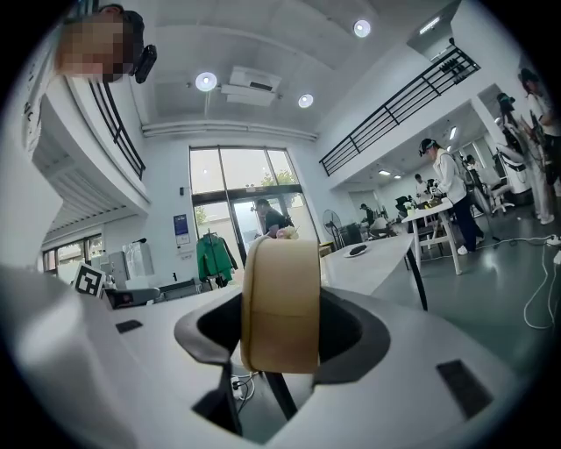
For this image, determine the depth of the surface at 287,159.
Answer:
~456.9 cm
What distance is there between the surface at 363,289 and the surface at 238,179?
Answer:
~383.3 cm
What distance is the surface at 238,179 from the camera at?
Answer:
~359.5 cm
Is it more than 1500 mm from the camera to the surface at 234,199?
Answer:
Yes
